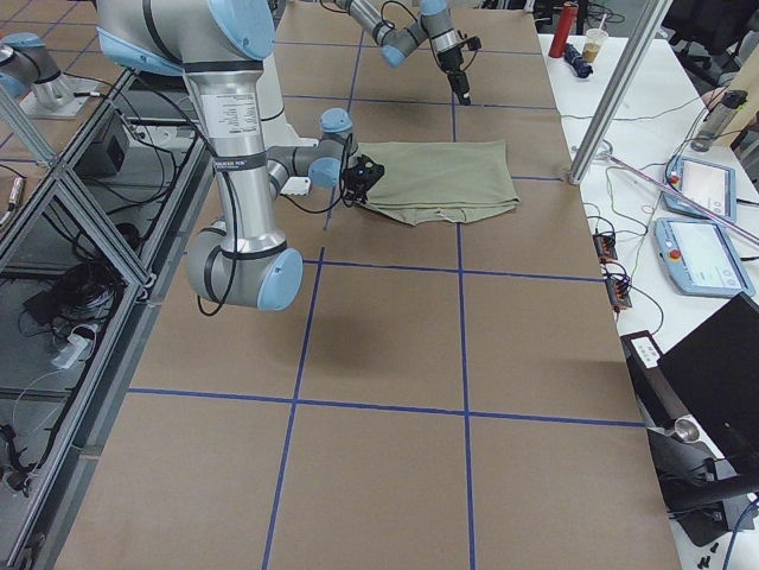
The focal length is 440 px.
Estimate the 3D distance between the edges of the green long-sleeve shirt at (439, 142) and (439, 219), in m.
0.335
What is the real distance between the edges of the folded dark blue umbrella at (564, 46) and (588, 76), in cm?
21.2
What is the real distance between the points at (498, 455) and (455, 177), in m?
0.868
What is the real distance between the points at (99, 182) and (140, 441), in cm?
201.5
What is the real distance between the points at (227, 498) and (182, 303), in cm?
51.3
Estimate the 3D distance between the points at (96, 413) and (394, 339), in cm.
149.2
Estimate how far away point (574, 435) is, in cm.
97.7
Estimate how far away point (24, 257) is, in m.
2.166
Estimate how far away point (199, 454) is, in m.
0.953
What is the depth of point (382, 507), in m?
0.894
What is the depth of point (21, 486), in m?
1.564
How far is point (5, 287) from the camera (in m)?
2.059
